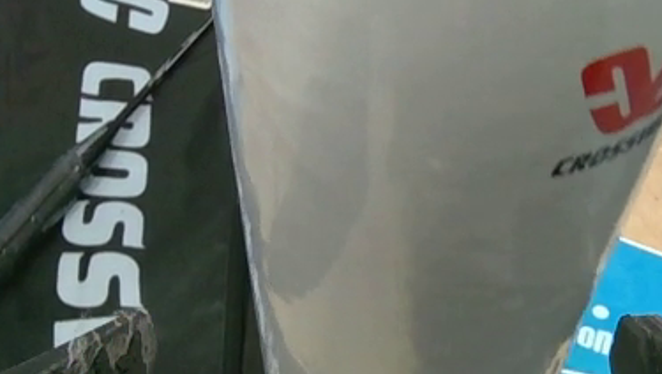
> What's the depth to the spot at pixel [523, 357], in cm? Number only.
11.1
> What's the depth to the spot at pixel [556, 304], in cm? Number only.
10.3
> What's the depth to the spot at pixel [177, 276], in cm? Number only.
46.1
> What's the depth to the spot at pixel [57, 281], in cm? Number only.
46.4
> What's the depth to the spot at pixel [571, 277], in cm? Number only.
9.9
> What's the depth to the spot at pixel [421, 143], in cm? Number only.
8.0
